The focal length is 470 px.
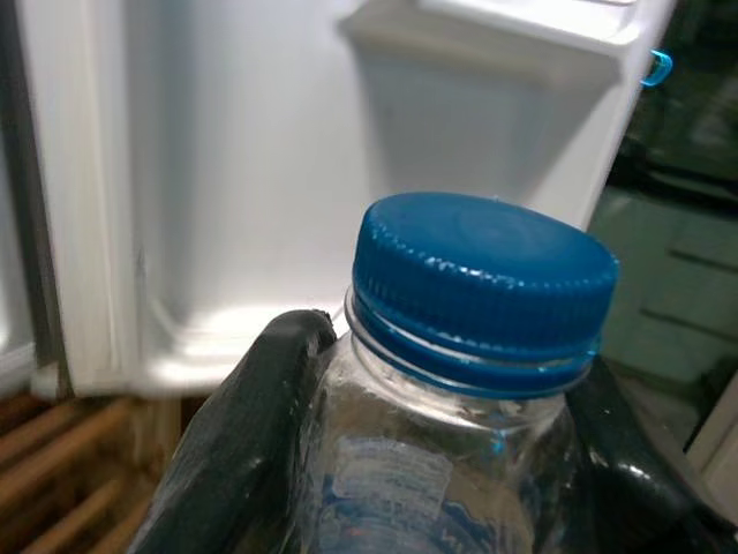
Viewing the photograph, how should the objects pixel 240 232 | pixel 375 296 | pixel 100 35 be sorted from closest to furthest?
1. pixel 375 296
2. pixel 100 35
3. pixel 240 232

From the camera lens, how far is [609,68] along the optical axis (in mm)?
307

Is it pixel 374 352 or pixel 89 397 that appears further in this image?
pixel 89 397

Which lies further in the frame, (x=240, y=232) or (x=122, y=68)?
(x=240, y=232)

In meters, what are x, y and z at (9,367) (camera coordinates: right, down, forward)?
(-0.257, 0.065, 0.331)

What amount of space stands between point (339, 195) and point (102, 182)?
147mm

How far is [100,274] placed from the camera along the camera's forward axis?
300 millimetres

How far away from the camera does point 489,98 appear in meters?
0.330

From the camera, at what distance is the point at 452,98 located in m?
0.322

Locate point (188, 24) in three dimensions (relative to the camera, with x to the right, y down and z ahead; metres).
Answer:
(-0.098, -0.133, 0.249)

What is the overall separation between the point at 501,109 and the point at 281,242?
0.605ft

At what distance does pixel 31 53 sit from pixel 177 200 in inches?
4.06

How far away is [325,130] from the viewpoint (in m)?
0.309

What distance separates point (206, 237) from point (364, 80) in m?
0.146

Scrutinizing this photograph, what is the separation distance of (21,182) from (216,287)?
134mm

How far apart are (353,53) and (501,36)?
0.292 ft

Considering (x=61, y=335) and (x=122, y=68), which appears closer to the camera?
(x=122, y=68)

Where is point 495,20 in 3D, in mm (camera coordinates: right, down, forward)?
(69, -144, 265)

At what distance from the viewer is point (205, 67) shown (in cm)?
27.0

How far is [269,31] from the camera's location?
27.3cm

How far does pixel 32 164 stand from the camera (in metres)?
0.285

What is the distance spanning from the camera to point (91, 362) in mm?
339

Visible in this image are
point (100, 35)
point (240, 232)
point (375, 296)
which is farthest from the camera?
point (240, 232)
